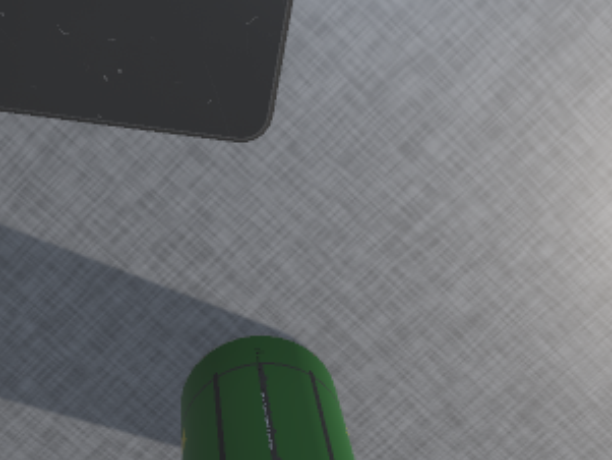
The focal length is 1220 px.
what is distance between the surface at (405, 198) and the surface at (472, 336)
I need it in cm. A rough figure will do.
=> 6 cm.
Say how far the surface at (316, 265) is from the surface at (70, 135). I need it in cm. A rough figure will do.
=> 9 cm.
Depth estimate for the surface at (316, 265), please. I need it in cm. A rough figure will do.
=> 40 cm.
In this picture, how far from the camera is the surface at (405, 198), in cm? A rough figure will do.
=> 40 cm.
